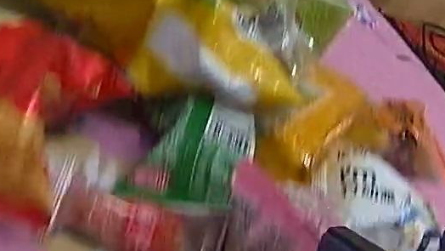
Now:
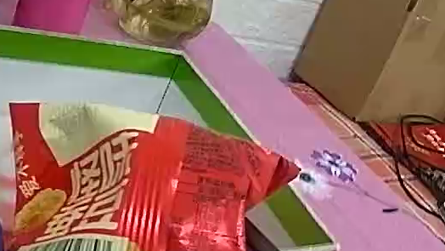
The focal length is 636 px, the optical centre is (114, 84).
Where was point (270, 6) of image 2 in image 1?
out of view
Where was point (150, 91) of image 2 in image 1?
out of view
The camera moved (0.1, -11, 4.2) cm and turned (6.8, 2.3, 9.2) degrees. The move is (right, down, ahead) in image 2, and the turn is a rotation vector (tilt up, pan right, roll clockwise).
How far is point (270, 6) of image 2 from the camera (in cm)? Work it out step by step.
In image 1: out of view, so can't triangulate
Estimated depth: about 88.3 cm
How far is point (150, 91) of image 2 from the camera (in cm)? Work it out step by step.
In image 1: out of view, so can't triangulate
Estimated depth: about 48.5 cm
